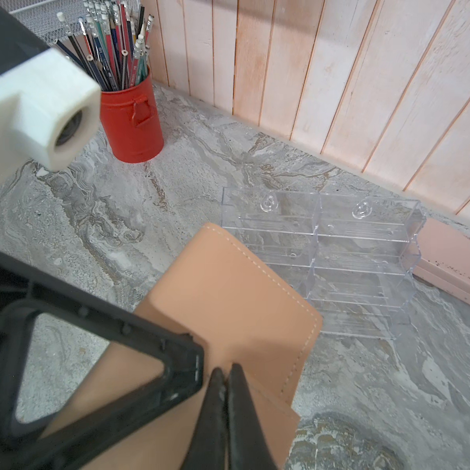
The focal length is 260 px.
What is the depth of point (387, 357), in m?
0.279
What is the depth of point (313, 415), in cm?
25.0
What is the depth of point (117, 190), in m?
0.412
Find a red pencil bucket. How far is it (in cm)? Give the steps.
Location: (129, 116)
Edges: (124, 90), (138, 162)
Apparent size = √((138 - 124)² + (162 - 90)²) = 73 px
Real size ≈ 10.8 cm
Depth = focal length × real size / apparent size = 260 × 10.8 / 73 = 38.5 cm
